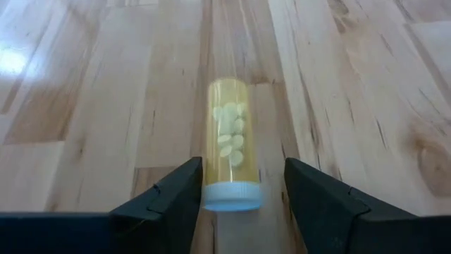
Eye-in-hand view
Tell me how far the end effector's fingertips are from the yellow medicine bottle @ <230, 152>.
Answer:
approximately 0.6 in
